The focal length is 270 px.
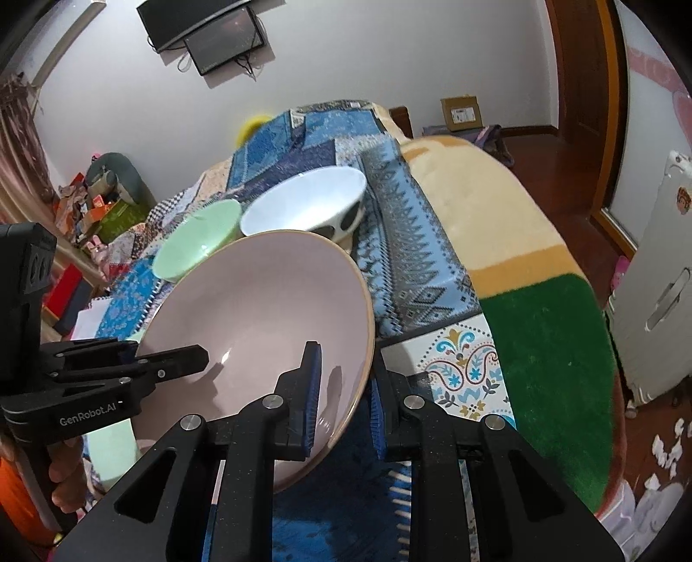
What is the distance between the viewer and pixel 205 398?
156 mm

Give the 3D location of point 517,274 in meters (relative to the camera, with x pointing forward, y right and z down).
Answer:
(0.166, 0.133, -0.010)

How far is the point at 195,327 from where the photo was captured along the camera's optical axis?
0.175 meters

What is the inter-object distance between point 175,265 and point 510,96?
6.880ft

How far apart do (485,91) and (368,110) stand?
129.1cm

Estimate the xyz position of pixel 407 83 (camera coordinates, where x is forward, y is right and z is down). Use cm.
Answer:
(119.6, 40.5, -119.9)

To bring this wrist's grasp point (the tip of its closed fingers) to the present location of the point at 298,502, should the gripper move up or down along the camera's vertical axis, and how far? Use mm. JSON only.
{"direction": "down", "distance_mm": 101}

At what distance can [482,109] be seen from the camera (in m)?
1.301

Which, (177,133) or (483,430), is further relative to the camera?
(177,133)

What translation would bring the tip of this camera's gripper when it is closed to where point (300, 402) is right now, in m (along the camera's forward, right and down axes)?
(-0.050, -0.013, 0.000)

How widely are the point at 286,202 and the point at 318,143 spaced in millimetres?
318

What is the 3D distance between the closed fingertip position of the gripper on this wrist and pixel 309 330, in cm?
3.6

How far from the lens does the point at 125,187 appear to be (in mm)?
1240

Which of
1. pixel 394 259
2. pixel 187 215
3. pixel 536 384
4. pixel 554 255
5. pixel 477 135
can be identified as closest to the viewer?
pixel 536 384

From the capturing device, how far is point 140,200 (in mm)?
1399

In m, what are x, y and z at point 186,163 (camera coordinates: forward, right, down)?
(1.407, -0.989, -0.807)

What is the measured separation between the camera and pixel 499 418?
64mm

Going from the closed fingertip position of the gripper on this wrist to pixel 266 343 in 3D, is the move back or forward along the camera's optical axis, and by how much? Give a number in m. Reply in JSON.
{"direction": "forward", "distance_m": 0.046}

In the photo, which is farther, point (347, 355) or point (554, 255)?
point (554, 255)

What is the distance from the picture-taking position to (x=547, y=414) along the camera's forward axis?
10.7cm

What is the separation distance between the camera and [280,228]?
0.321 m

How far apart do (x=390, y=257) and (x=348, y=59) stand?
1494mm

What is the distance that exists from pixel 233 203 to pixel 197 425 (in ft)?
1.070

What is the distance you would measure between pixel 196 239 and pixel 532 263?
16.30 inches

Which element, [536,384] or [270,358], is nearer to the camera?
[536,384]

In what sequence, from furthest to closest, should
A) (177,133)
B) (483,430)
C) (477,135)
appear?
(177,133) → (477,135) → (483,430)

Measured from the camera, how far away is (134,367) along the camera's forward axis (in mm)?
113
